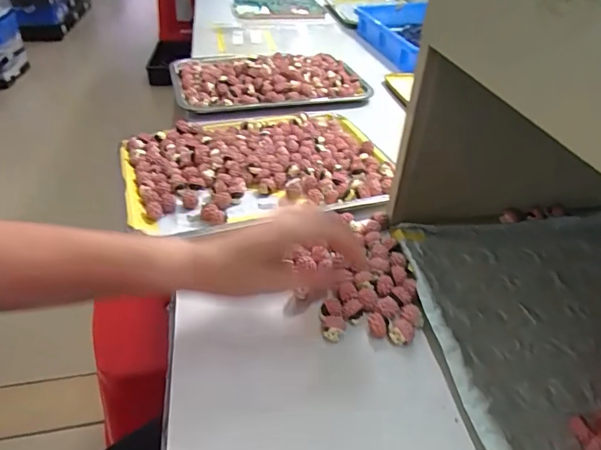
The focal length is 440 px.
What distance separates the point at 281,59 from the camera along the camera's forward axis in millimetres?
1001

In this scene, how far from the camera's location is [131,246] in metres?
0.351

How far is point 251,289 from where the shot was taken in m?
0.351

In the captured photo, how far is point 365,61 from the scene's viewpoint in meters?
1.103

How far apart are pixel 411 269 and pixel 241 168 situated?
0.265 m

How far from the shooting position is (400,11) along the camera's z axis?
4.340 ft

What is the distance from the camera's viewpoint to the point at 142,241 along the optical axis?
0.351 m

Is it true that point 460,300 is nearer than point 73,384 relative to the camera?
Yes

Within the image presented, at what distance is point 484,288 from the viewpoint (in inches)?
16.96

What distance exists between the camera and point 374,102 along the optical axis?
2.752ft

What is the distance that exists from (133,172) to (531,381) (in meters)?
0.508

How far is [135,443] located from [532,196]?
0.538 m

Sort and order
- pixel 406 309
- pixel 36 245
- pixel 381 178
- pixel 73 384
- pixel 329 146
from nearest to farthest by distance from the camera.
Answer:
pixel 36 245 < pixel 406 309 < pixel 381 178 < pixel 329 146 < pixel 73 384

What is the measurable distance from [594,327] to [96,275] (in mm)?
441

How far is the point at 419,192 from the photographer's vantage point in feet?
1.606

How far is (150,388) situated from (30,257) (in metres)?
0.453

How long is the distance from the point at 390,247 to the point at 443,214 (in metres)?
0.104

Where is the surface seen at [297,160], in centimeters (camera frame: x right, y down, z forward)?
(-0.4, -9.0, 61.1)

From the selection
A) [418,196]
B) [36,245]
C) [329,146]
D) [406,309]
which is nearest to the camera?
[36,245]

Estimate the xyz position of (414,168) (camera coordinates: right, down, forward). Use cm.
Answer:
(12.2, -6.1, 46.9)

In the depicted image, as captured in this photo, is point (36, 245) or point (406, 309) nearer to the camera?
point (36, 245)

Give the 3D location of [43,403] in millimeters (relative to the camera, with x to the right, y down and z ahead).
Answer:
(-700, 487, 1191)

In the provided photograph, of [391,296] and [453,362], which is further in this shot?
[391,296]
